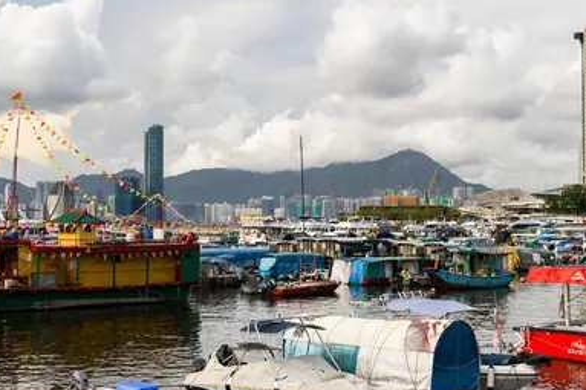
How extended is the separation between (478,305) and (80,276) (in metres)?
29.0

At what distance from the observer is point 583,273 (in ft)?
106

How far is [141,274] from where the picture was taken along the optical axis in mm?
58584

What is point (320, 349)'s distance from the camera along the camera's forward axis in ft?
88.2

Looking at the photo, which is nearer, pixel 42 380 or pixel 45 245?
pixel 42 380

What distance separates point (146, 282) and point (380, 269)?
913 inches

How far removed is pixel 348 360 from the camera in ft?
85.3

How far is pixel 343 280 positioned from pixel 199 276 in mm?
13554

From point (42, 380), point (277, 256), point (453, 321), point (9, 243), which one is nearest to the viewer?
point (453, 321)

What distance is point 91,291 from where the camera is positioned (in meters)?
55.6

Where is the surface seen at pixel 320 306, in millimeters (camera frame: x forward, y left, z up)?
(56445, -2055, -8280)

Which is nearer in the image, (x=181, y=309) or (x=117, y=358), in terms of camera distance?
(x=117, y=358)

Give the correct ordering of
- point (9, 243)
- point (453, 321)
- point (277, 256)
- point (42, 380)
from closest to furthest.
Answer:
point (453, 321), point (42, 380), point (9, 243), point (277, 256)

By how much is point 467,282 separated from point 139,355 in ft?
122

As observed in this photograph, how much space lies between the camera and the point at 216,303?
6035 centimetres

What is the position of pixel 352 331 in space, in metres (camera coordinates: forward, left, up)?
(26.70, -2.10, -4.79)

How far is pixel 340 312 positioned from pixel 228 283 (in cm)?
2446

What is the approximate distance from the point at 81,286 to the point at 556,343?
115ft

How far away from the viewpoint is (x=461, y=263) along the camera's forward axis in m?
70.2

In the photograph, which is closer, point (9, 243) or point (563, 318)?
point (563, 318)

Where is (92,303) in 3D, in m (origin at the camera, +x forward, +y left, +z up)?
(55.64, 14.29, -7.79)

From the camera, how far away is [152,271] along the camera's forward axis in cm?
5907

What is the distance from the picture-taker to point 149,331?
149 feet
